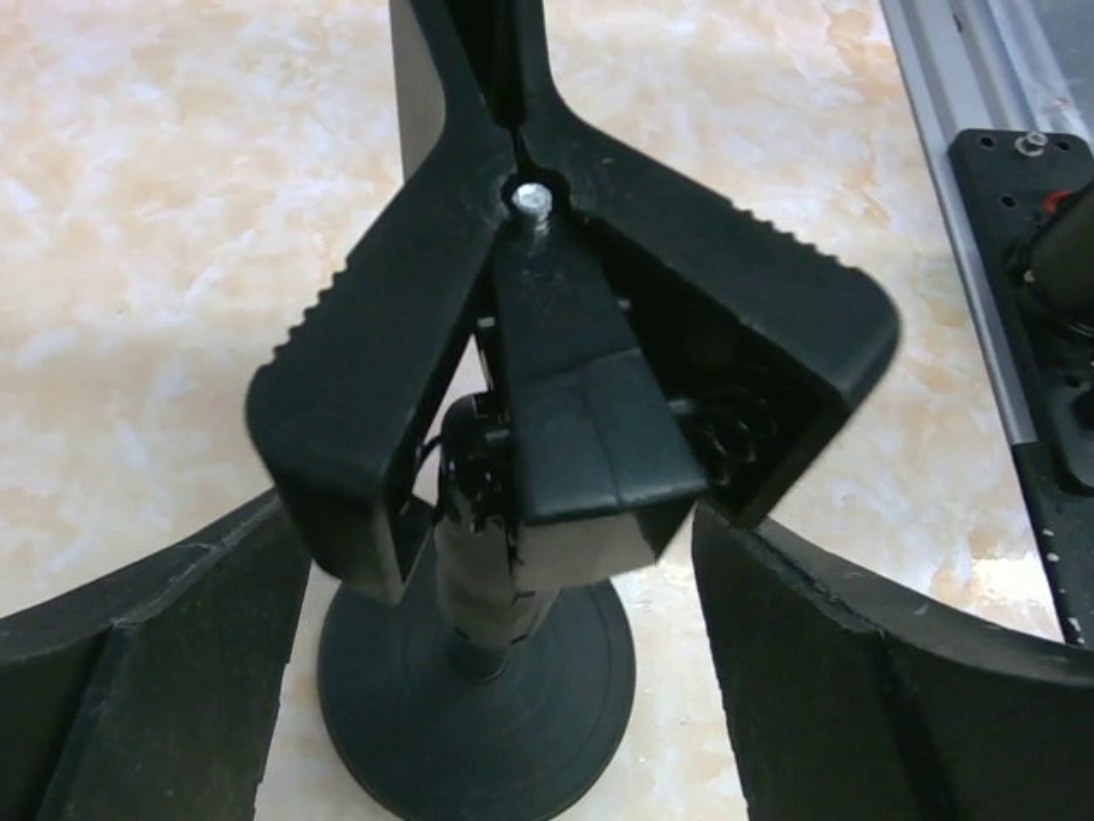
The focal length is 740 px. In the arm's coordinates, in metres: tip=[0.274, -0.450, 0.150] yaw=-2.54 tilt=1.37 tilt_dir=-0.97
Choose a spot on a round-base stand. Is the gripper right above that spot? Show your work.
Round-base stand: pixel (460, 748)
Where the gripper would land: (495, 506)
Error right in the image ≈ -0.009 m
Error up in the image ≈ -0.036 m
Image right, in the arm's axes = (cos(yaw), sin(yaw)) = (cos(-2.54), sin(-2.54)) = (-0.824, -0.566)
Image up, in the arm's axes = (-sin(yaw), cos(yaw)) = (0.566, -0.824)
Move = error right × image right + error up × image up = -0.009 × (-0.824, -0.566) + (-0.036) × (0.566, -0.824) = (-0.013, 0.035) m
Goal = tip + move = (0.274, -0.450) + (-0.013, 0.035) = (0.261, -0.415) m
Distance to move = √((-0.013)² + 0.035²) = 0.037 m
Lined up (within 0.02 m)? 0.037 ≥ 0.02, so no
